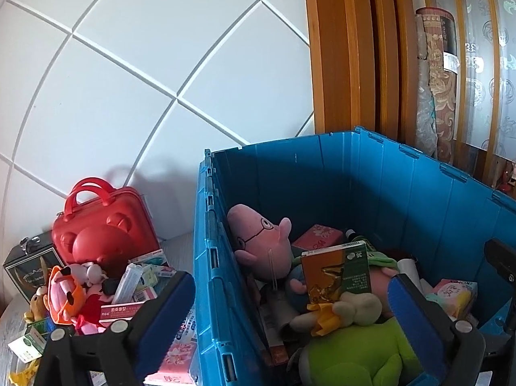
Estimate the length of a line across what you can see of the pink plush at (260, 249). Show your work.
True span ≈ 10.0 cm
Endpoints: (259, 213), (261, 280)
Apparent span = √((261 - 259)² + (280 - 213)²) = 67 px
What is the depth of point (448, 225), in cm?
36.3
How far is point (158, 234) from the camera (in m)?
0.728
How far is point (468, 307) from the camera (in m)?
0.280
